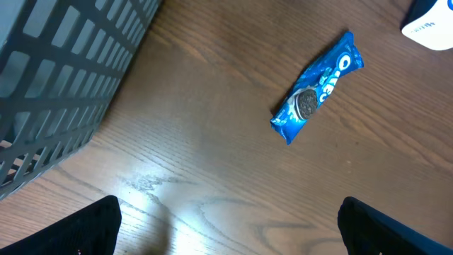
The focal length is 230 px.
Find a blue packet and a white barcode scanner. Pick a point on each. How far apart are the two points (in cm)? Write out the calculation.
Blue packet: at (340, 61), depth: about 34.0 cm
White barcode scanner: at (428, 27), depth: about 35.7 cm
Gap in the image plane: about 15.8 cm
Depth gap = 35.7 - 34.0 = 1.7 cm
Straight-line distance = sqrt(gap in the image plane^2 + depth gap^2) = sqrt(15.8^2 + 1.7^2) = 15.9 cm
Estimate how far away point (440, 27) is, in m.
0.348
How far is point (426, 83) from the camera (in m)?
0.408
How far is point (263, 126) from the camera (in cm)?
37.9
